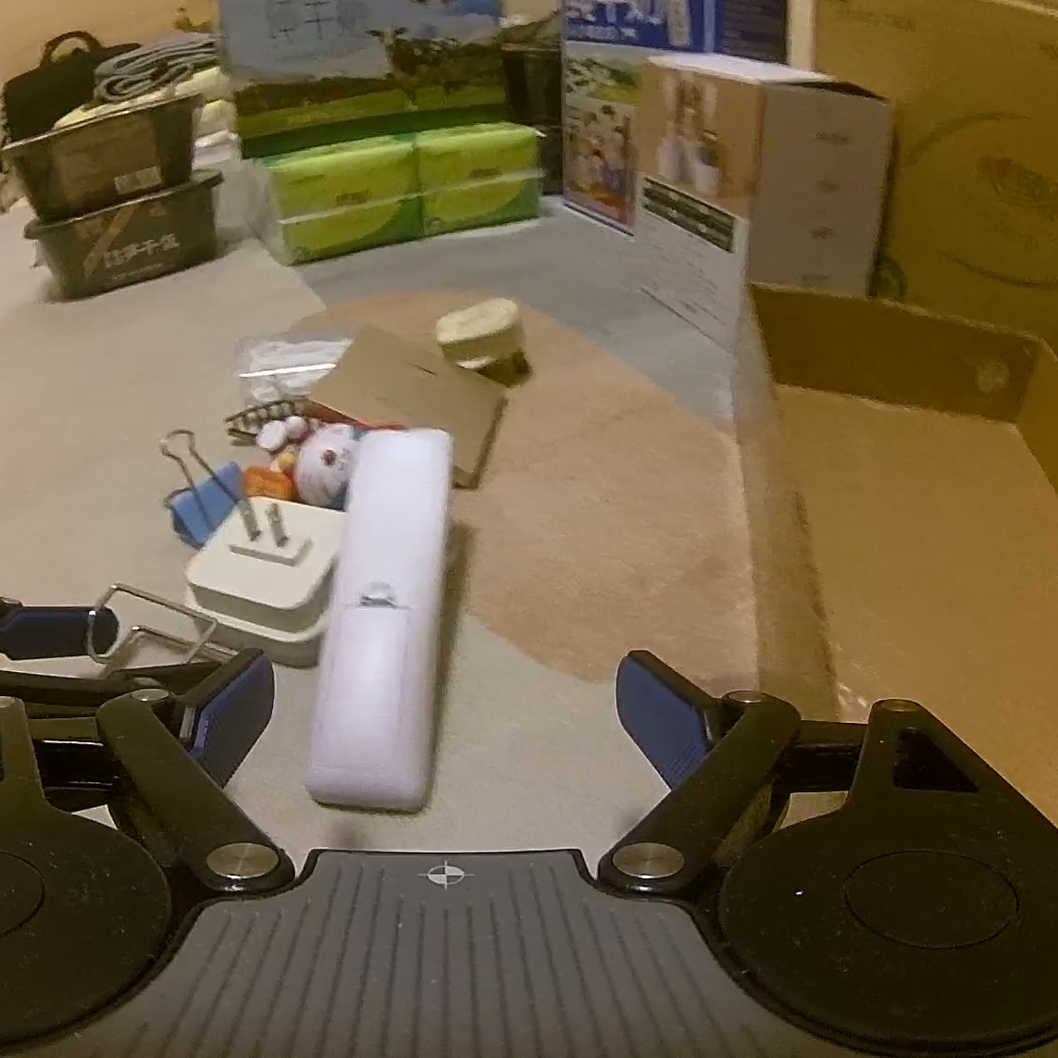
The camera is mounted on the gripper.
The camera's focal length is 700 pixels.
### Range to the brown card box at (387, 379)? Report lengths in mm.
348 mm

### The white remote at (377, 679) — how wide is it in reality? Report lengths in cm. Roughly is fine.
4 cm

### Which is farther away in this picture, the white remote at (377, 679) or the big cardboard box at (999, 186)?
The big cardboard box

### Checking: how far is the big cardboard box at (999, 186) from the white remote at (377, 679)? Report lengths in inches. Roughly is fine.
18 in

